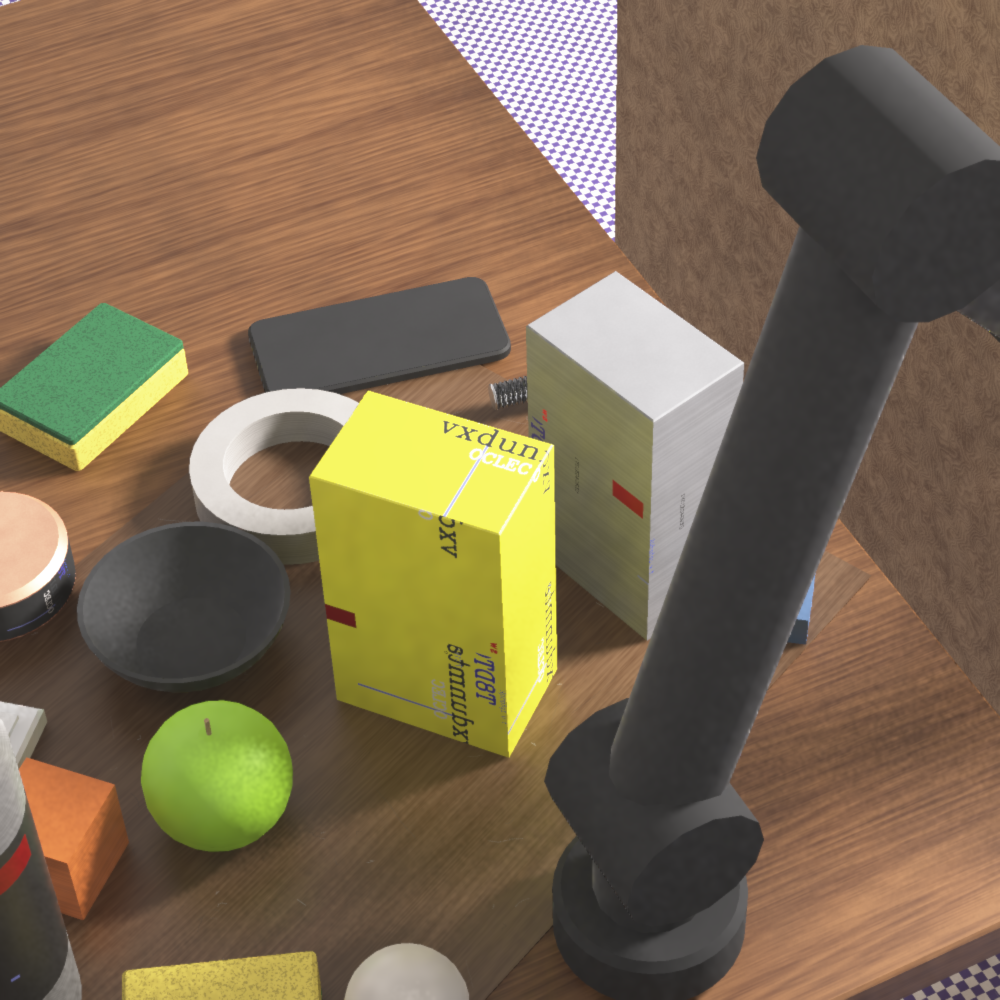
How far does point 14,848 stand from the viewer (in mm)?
974

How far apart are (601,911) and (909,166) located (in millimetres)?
422

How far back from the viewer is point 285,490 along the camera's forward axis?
51.62 inches

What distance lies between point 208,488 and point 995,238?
1.882 feet

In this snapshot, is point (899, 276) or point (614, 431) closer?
point (899, 276)

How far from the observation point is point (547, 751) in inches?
46.51

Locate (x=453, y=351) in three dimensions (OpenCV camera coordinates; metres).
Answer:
(-0.027, -0.087, 1.373)

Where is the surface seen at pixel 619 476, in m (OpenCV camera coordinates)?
(0.059, -0.012, 1.162)

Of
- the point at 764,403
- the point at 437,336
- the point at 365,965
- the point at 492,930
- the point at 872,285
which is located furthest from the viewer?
the point at 437,336

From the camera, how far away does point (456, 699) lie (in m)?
1.162

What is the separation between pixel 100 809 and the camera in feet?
3.630

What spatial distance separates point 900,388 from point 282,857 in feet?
2.367

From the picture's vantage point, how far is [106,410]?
1.322m

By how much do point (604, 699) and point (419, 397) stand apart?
0.810ft

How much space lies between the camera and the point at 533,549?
3.654ft

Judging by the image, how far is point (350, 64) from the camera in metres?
1.585

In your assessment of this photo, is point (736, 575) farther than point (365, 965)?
No
